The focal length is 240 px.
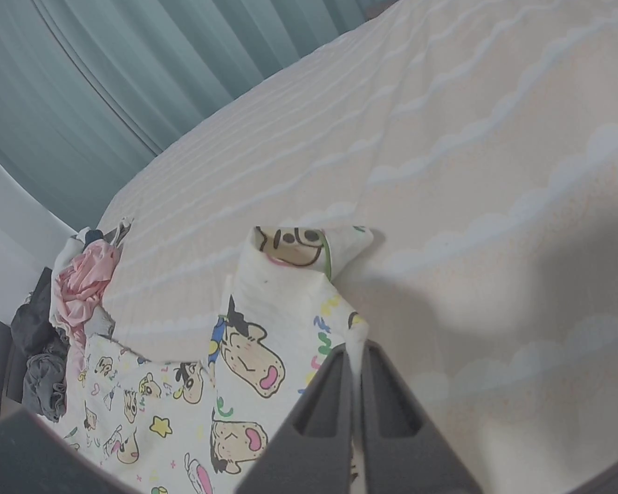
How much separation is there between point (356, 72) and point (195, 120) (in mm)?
1177

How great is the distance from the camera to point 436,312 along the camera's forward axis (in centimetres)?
11.9

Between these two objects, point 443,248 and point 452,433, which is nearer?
point 452,433

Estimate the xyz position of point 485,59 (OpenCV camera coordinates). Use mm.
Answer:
(147, -160, 133)

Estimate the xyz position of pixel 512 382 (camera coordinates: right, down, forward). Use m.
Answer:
(0.090, 0.067, 0.080)

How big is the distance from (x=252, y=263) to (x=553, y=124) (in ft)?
0.612

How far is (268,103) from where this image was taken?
54.8 centimetres

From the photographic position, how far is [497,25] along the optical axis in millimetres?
120

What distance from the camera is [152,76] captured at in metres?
0.958

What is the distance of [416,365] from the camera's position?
4.51 inches

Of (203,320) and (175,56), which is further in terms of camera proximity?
(175,56)

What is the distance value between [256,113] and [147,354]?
54.3 cm

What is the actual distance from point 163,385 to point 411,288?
0.256 m

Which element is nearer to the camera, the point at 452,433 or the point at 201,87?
the point at 452,433

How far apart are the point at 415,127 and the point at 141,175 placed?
124.0 centimetres

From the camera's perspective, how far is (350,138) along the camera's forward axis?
25.5cm

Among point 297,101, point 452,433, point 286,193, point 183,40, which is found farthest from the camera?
point 183,40

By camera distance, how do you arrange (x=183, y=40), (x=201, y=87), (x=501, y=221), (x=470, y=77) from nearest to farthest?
1. (x=501, y=221)
2. (x=470, y=77)
3. (x=183, y=40)
4. (x=201, y=87)

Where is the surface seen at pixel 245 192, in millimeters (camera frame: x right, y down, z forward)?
(-90, -75, 333)

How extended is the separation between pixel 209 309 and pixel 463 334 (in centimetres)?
22.8

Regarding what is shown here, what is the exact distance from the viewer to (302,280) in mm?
109

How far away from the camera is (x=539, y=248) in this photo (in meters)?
0.089

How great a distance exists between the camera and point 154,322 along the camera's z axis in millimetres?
291
